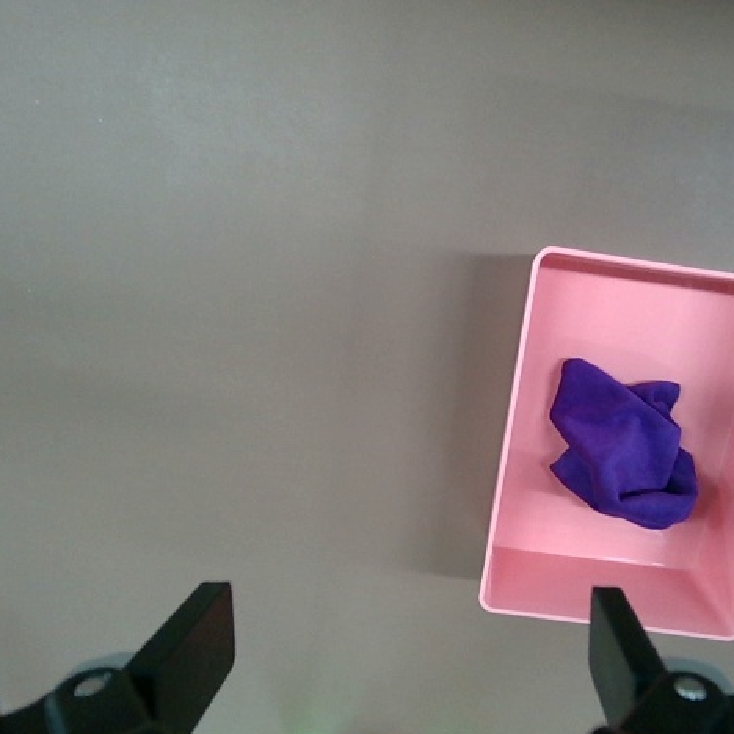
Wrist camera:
Prompt: is the cloth seen at [624, 446] on the gripper's right side
Return a boolean.
Response: true

Prompt: How deep is the cloth seen at [624, 446] relative to the fingertips, in the gripper's pointing direction, in cm?
Response: 39.3 centimetres in the pointing direction.

